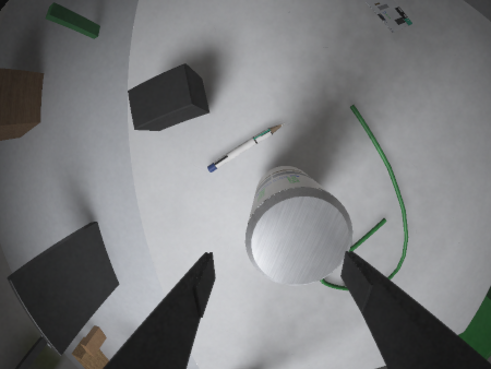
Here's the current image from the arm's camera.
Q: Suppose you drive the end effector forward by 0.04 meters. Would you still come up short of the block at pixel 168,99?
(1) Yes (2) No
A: 1
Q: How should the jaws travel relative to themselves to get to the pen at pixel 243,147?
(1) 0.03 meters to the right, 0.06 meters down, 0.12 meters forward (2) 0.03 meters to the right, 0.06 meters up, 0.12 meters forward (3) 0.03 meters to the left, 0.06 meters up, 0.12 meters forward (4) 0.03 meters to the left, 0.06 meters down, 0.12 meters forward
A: 3
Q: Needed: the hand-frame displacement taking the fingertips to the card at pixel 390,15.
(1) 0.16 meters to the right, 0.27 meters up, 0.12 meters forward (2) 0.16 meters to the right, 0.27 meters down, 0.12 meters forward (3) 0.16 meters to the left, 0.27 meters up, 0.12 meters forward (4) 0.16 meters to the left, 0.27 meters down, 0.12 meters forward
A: 1
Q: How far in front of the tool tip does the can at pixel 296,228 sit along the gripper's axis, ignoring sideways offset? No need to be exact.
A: 0.01 meters.
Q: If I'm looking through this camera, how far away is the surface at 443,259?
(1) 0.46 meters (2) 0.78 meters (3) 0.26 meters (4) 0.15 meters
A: 3
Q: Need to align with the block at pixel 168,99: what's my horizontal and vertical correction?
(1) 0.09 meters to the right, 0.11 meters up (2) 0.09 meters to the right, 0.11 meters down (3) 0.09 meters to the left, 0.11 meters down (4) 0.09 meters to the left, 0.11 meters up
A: 4
